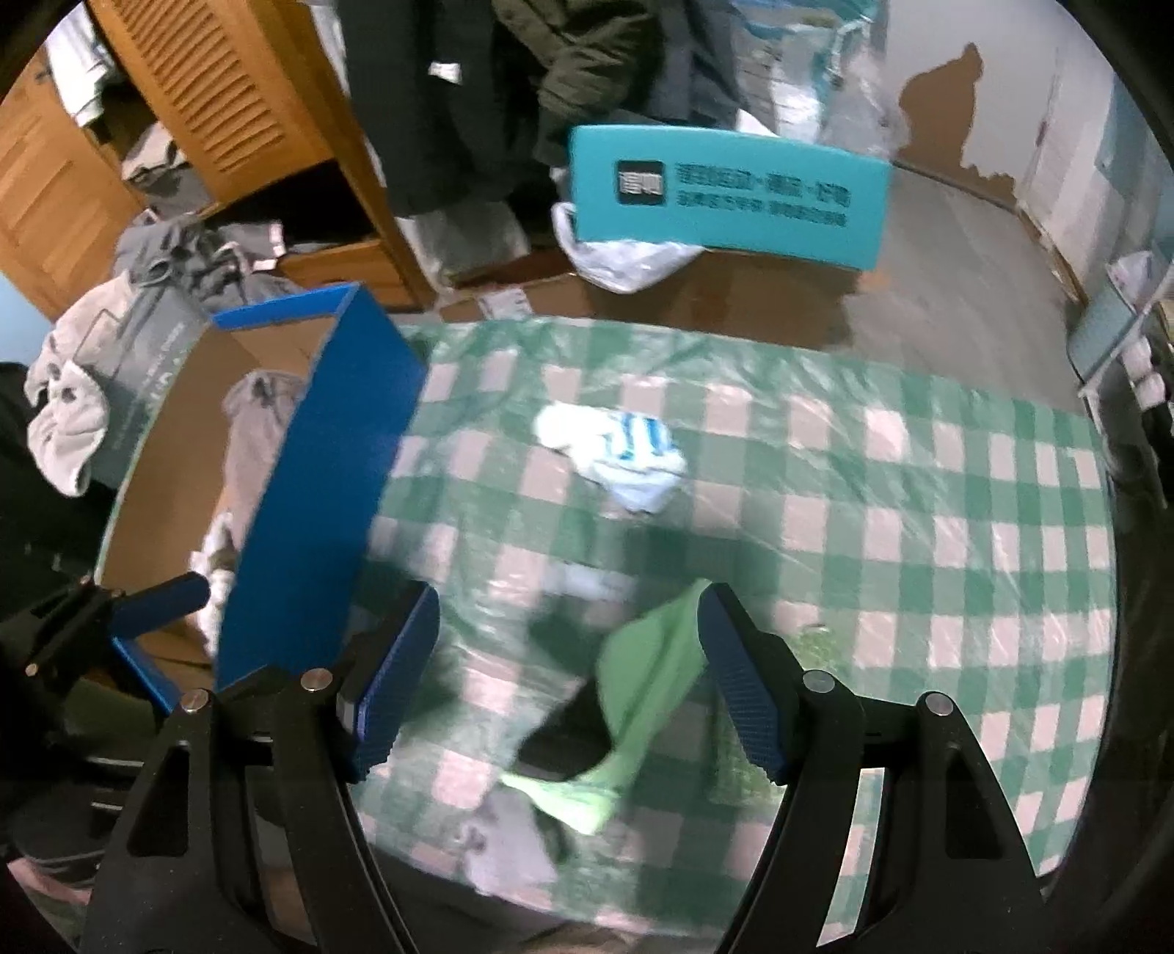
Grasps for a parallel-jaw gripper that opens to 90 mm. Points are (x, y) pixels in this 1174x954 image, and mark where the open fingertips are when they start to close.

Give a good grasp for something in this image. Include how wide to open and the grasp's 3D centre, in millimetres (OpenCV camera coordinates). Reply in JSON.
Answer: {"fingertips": [[572, 499], [649, 409]], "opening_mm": 79, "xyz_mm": [27, -14, 278]}

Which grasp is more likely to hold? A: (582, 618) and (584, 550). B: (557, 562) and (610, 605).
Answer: A

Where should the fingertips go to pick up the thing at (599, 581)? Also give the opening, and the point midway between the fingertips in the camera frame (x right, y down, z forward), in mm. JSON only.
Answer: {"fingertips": [[589, 617], [595, 553]], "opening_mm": 40, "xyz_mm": [15, 67, 269]}

